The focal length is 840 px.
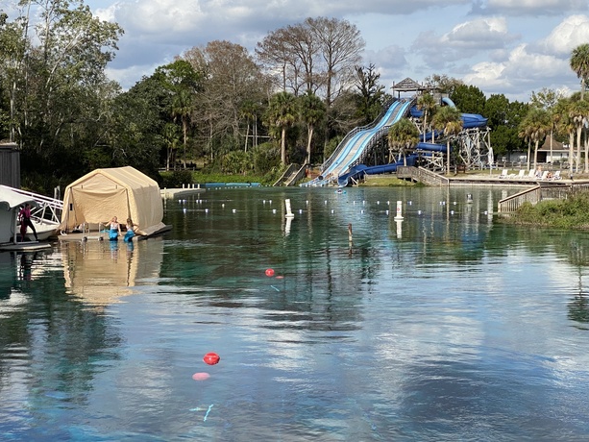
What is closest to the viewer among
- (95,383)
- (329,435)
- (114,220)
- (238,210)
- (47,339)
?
(329,435)

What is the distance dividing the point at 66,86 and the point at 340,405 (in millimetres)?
48742

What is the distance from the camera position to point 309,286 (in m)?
21.4

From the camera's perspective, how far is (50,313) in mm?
17748

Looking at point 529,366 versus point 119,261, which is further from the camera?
point 119,261

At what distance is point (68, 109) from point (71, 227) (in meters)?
27.4

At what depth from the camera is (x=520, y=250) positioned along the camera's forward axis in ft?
95.4

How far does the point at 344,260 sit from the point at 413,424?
16264 mm

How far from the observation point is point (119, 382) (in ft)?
40.6

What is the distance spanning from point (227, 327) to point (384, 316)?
3309 millimetres

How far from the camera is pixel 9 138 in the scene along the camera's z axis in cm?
5361

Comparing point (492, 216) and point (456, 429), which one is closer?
point (456, 429)

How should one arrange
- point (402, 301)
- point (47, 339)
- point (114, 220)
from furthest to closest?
point (114, 220), point (402, 301), point (47, 339)

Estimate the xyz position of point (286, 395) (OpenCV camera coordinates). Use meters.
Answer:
(-0.11, 2.43, 11.77)

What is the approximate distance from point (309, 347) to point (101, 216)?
2188 centimetres

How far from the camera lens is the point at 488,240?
3257 cm

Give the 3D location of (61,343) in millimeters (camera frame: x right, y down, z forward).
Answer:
(-4131, 2177, 14953)

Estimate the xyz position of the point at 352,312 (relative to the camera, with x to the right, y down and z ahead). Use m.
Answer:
(1.21, 1.93, 17.78)

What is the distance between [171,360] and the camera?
13614mm

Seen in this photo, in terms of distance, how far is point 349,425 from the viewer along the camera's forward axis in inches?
416

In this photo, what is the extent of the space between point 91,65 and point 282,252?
3571cm

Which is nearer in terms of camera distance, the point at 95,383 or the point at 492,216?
the point at 95,383

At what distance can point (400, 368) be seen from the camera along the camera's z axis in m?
13.1
